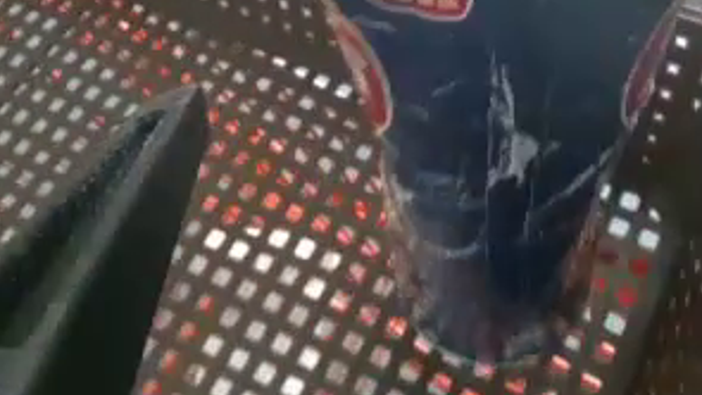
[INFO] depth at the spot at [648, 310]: 26.3 cm.
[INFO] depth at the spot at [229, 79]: 33.9 cm.
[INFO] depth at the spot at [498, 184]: 12.4 cm.
